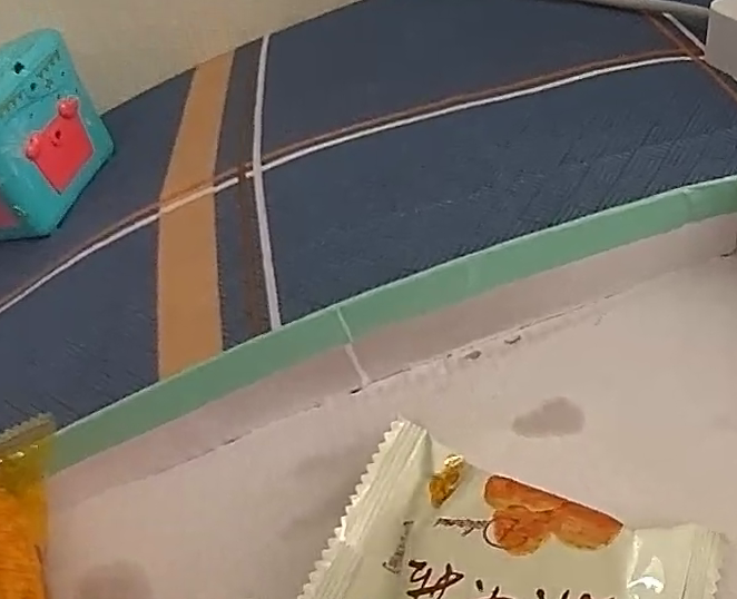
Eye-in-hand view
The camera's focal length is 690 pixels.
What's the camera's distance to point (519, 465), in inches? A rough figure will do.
Approximately 7 inches
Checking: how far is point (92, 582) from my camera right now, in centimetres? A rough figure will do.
Approximately 19 centimetres
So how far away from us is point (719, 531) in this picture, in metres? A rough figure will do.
Approximately 0.13 metres
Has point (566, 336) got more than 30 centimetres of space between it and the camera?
No
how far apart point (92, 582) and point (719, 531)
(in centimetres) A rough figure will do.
Approximately 18 centimetres
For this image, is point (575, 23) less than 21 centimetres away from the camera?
No
